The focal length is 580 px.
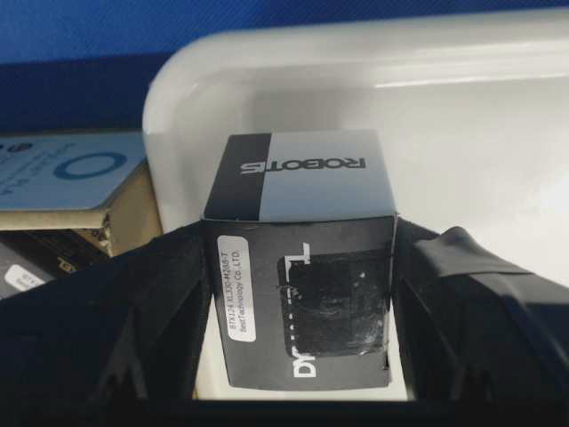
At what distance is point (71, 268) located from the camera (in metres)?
0.196

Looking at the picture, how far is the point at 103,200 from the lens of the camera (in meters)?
0.162

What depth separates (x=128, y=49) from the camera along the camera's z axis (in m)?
0.208

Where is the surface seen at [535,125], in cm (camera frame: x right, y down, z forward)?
(8.9, -3.3, 20.1)

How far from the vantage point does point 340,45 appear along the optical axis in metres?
0.163

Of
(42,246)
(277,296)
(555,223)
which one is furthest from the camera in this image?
(555,223)

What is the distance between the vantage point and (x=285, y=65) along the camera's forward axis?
169 millimetres

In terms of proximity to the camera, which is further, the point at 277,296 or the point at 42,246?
the point at 42,246

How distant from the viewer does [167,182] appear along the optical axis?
18.5cm

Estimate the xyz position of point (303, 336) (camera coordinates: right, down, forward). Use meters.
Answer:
(0.006, 0.030, 0.152)

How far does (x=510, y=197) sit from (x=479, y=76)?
4.8 centimetres

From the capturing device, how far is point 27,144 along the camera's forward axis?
0.705 ft

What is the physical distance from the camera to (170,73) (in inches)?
6.67

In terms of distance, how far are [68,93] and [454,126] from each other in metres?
0.143

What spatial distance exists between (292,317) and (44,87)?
5.40 inches

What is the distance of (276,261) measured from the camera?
0.141m

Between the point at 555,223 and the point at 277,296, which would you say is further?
the point at 555,223

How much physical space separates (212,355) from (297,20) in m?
0.126

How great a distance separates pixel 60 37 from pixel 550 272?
0.674 feet

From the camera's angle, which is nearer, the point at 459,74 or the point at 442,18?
the point at 442,18

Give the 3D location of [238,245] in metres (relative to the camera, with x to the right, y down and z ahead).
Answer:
(-0.010, 0.006, 0.140)

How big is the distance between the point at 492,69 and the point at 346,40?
0.061m

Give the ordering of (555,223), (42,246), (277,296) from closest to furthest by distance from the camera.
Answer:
1. (277,296)
2. (42,246)
3. (555,223)
